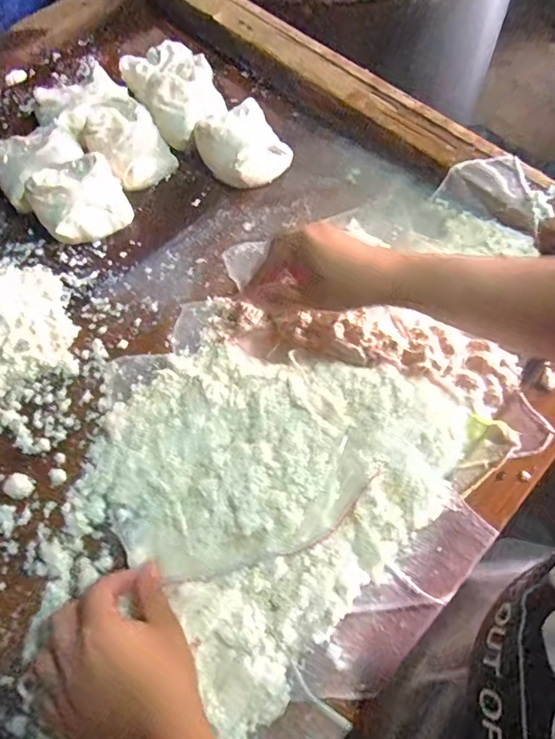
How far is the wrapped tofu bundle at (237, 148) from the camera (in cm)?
50.4
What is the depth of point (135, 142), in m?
0.484
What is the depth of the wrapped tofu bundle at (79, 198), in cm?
47.2
